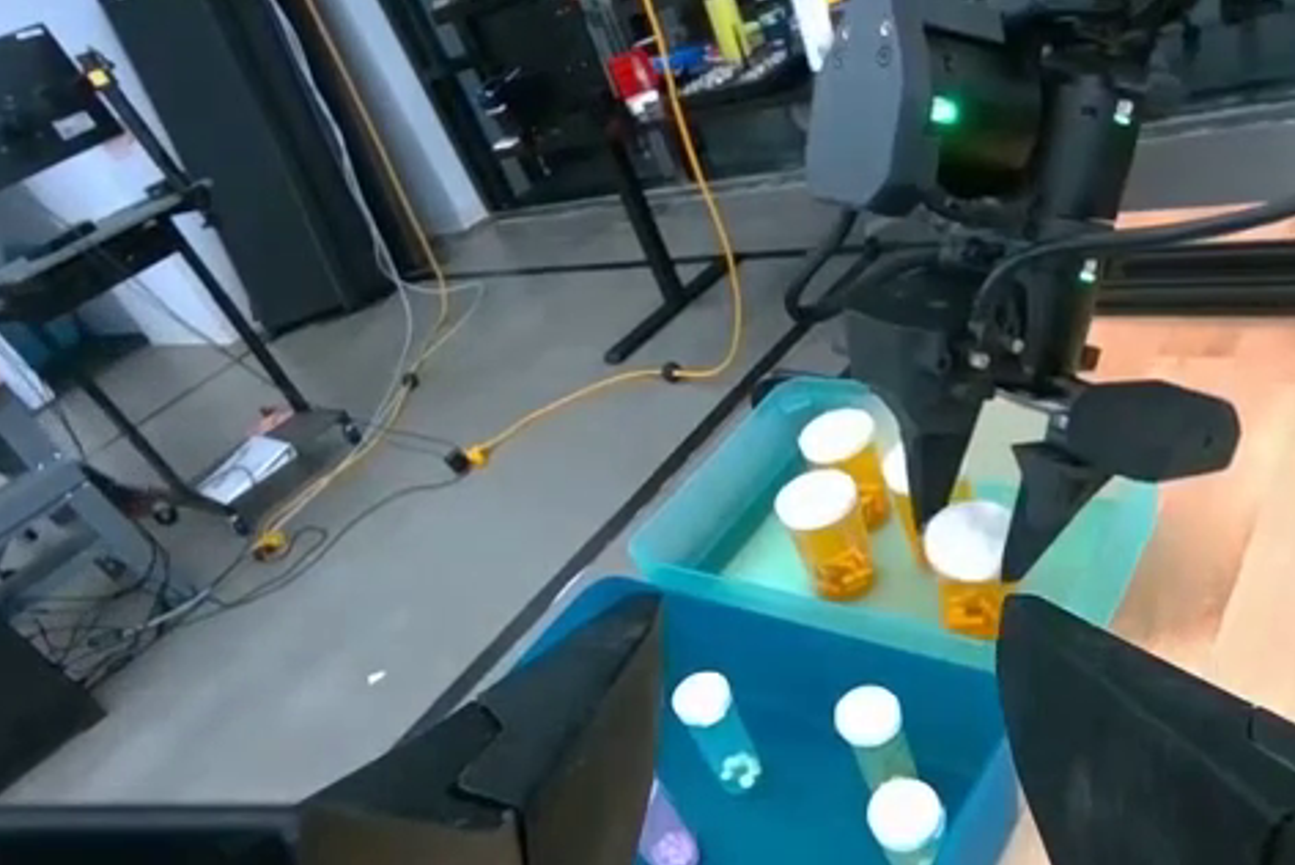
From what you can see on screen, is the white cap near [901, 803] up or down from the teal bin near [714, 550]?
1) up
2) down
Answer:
2
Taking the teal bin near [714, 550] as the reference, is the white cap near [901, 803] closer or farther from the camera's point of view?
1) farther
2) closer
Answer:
2
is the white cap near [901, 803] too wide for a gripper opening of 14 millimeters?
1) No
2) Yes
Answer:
2
